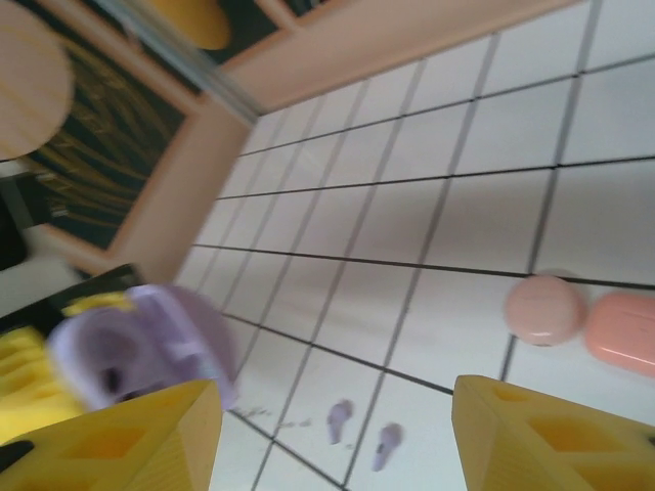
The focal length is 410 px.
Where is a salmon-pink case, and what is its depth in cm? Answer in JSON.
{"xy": [622, 329], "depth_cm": 23.3}
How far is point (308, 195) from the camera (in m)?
0.57
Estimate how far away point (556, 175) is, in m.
0.33
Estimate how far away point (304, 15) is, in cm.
59.8
